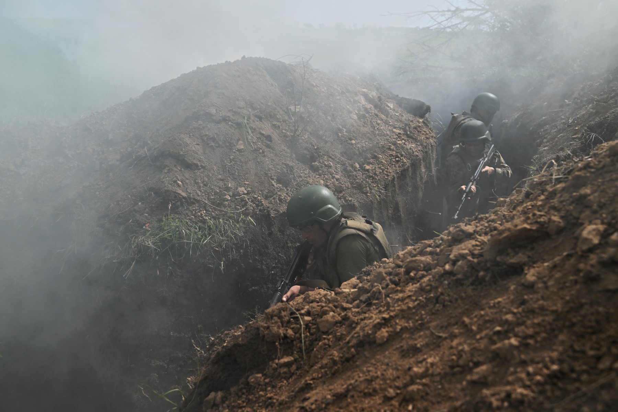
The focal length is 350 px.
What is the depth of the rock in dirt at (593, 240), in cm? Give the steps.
Edges: (578, 252), (605, 226)
Physical size ≈ 16.1 cm
Size in the image = √((605 - 578)² + (252 - 226)²) = 37 px
Distance from the camera = focal length · physical size / size in the image = 350 · 16.1 / 37 = 152.3 cm
